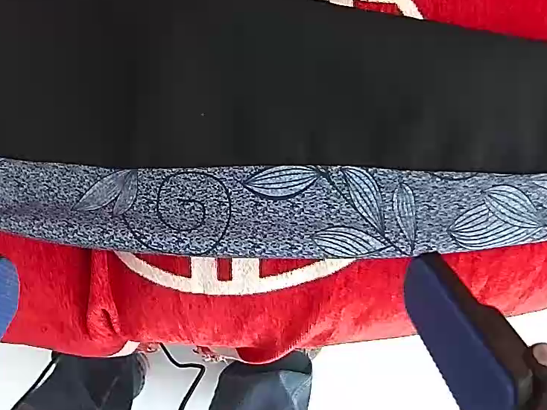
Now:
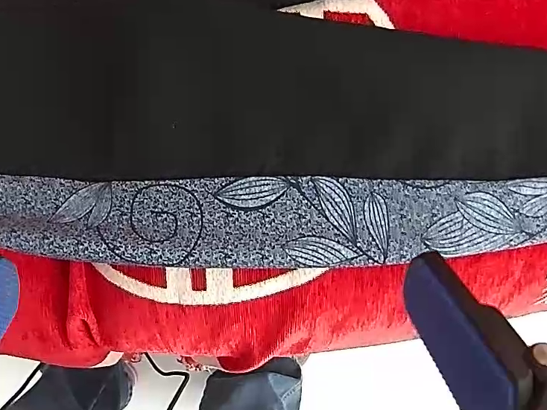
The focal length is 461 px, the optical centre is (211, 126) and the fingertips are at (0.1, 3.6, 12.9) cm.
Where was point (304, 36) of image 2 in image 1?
[328, 26]
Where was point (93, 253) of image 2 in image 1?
[118, 242]
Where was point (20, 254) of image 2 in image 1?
[42, 242]
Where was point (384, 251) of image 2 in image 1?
[412, 242]
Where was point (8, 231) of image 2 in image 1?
[30, 218]
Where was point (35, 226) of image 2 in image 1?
[58, 214]
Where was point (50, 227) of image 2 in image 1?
[74, 215]
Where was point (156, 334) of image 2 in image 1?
[178, 324]
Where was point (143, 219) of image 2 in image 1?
[170, 207]
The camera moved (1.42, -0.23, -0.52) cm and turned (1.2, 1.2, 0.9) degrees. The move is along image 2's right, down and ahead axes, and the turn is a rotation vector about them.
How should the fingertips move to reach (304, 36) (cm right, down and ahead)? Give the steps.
Same point in image 1: (328, 26)
Lens distortion: too large to triangulate
Depth by eye ≈ 35.5 cm
Right of the camera ≈ 7.4 cm
Down from the camera ≈ -7.2 cm
Offset = (right, down, depth) − fingertips = (7.4, -7.2, 35.5) − (0.1, 3.6, 12.9) = (7.3, -10.8, 22.6) cm
Between the fingers? no
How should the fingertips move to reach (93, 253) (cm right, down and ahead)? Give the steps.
Same point in image 1: (118, 242)
Lens distortion: too large to triangulate
Depth by eye ≈ 31.3 cm
Right of the camera ≈ -8.4 cm
Down from the camera ≈ 9.0 cm
Offset = (right, down, depth) − fingertips = (-8.4, 9.0, 31.3) − (0.1, 3.6, 12.9) = (-8.5, 5.4, 18.4) cm
Between the fingers? no
